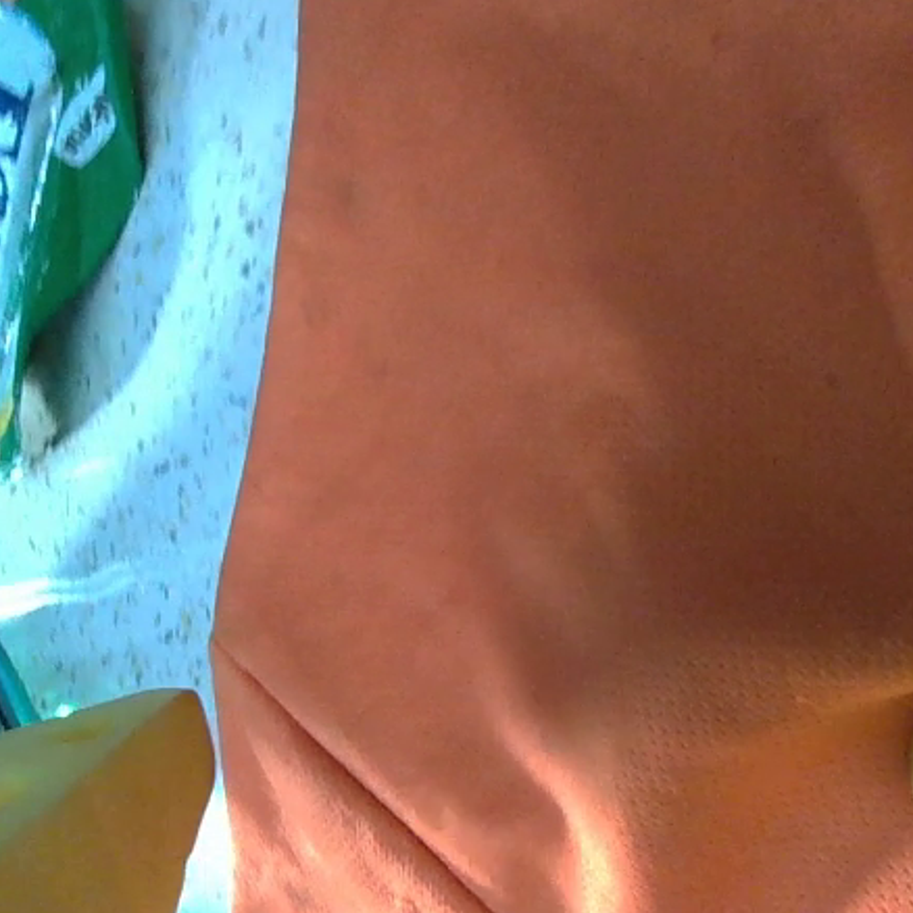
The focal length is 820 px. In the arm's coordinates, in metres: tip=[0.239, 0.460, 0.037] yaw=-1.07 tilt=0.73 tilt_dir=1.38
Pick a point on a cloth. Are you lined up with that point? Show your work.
Cloth: at (741, 388)
Spot straight below the gripper: (620, 697)
Error right in the picture: about 0.014 m
Error up in the picture: about 0.039 m
Picture right, in the arm's axes = (cos(yaw), sin(yaw)) = (cos(-1.07), sin(-1.07)) = (0.480, -0.877)
Picture up, in the arm's axes = (-sin(yaw), cos(yaw)) = (0.877, 0.480)
Move = error right * picture right + error up * picture up = 0.014 * (0.480, -0.877) + 0.039 * (0.877, 0.480) = (0.041, 0.006) m
Goal = tip + move = (0.239, 0.460) + (0.041, 0.006) = (0.280, 0.466) m
Length of the move = sqrt(0.041^2 + 0.006^2) = 0.041 m
Lined up (within 0.02 m)? 0.041 >= 0.02, so no
